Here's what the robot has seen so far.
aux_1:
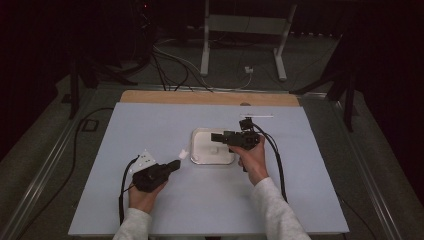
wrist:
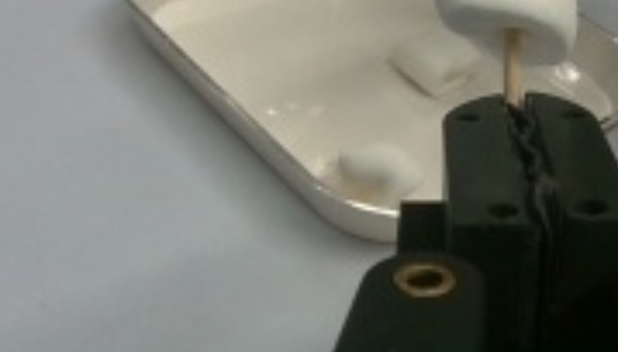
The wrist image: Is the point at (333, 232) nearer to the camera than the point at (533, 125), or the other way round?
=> The point at (533, 125) is nearer.
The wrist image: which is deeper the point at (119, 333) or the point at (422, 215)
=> Looks like the point at (119, 333).
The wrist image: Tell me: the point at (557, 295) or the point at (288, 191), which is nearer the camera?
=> It's the point at (557, 295).
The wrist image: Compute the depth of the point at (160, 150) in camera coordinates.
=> It's 22.9 centimeters away.
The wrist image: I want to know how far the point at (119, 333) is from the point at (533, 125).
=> I get 12.1 centimeters.
